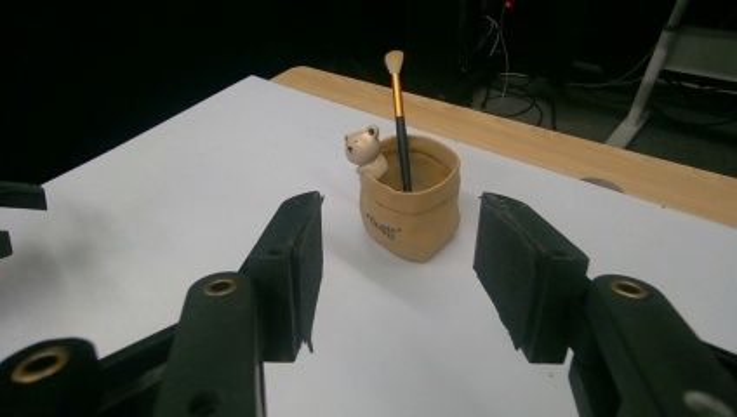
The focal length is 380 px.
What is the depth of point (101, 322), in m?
0.316
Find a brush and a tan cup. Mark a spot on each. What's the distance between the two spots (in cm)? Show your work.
Brush: pixel (395, 56), depth ≈ 30.4 cm
Tan cup: pixel (411, 219), depth ≈ 27.6 cm
Difference across the image ≈ 13.1 cm
Depth difference = 30.4 - 27.6 = 2.8 cm
Total distance = sqrt(difference across the image^2 + depth difference^2) = sqrt(13.1^2 + 2.8^2) = 13.4 cm
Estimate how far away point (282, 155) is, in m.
0.459
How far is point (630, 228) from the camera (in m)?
0.307
